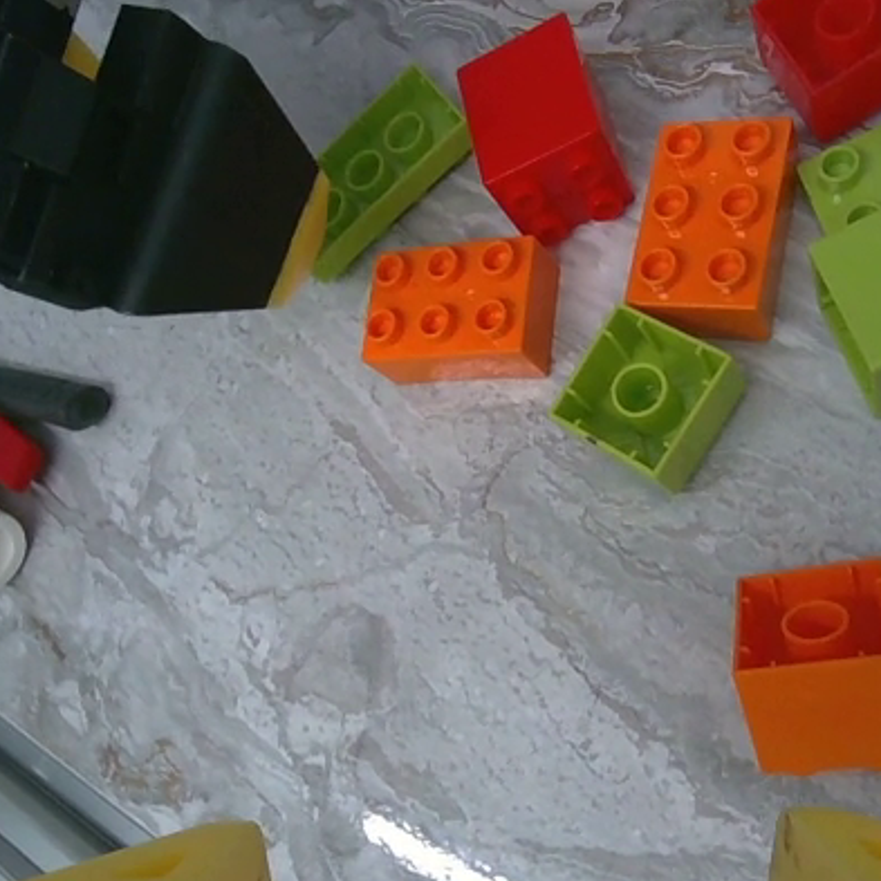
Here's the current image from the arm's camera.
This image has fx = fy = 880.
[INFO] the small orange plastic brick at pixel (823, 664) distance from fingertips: 9.0 centimeters
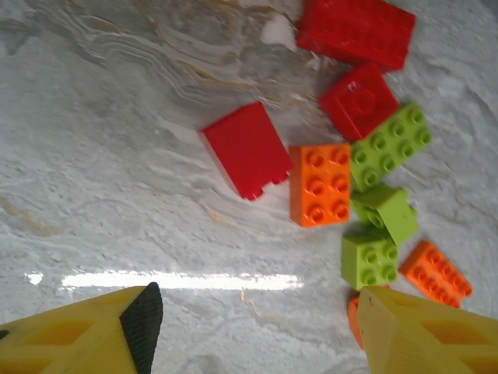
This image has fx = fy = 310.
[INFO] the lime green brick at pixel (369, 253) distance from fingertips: 12.4 centimeters
